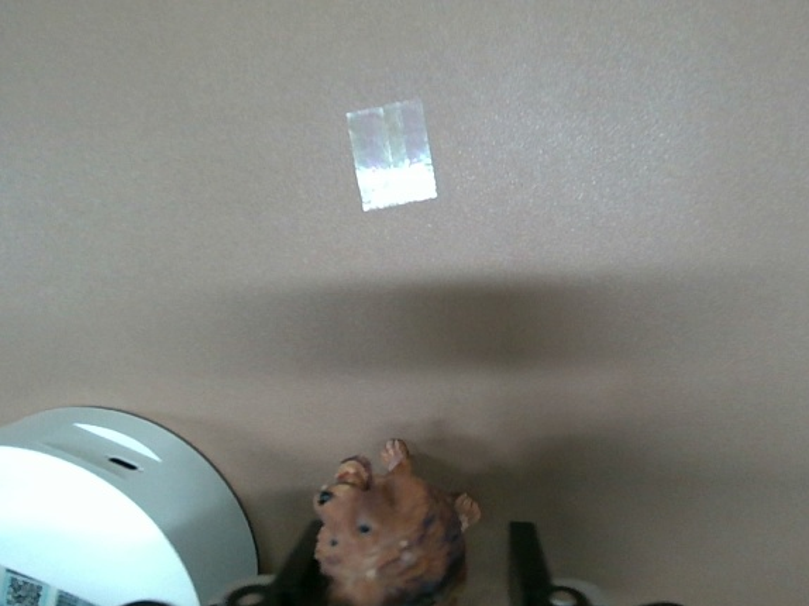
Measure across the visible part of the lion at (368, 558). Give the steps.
Actual size ≈ 3.4 cm
Endpoints: (316, 558), (465, 558)
Size in pixels = 465 − 316 = 149 px
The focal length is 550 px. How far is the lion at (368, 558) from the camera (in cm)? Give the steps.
Distance = focal length × actual size ÷ size in pixels = 550 × 3.4 ÷ 149 = 12.6 cm
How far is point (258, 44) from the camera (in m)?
0.16
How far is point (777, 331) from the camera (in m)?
0.17
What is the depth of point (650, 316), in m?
0.17
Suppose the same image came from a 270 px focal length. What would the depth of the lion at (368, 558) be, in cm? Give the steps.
Distance = focal length × actual size ÷ size in pixels = 270 × 3.4 ÷ 149 = 6.2 cm
